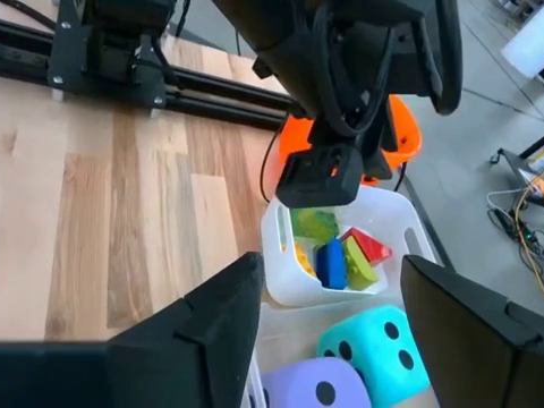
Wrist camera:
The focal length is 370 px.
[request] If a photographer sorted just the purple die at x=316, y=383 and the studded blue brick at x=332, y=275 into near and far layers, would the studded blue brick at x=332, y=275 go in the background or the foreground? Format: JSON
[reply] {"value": "the background"}
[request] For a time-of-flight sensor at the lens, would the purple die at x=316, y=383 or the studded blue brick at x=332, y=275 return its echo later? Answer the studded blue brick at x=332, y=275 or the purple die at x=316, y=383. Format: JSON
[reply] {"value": "the studded blue brick"}
